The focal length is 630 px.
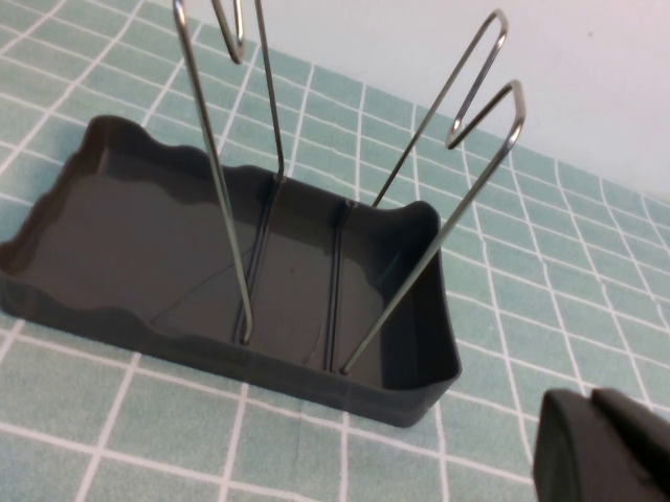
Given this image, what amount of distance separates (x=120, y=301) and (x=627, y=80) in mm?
513

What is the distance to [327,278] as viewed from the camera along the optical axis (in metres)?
0.378

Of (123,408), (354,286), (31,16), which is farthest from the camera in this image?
(31,16)

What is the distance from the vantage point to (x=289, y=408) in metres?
0.298

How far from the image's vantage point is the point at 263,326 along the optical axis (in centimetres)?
33.1

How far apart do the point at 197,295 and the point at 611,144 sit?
1.609 feet

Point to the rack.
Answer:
(95,303)

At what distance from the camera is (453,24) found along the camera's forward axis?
0.569 metres

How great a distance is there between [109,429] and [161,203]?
0.150 metres

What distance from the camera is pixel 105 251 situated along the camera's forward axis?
12.80 inches

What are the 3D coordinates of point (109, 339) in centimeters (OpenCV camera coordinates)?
(-9.8, 3.3, 28.1)

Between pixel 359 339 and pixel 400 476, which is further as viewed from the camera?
pixel 359 339

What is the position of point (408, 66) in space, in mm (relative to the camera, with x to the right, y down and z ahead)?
(70, -185, 593)

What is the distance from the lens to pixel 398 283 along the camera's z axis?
0.396m

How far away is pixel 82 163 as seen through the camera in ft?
1.157

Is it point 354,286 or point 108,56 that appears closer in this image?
point 354,286

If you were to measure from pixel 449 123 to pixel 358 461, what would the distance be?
0.400 metres

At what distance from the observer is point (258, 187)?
39.4 centimetres
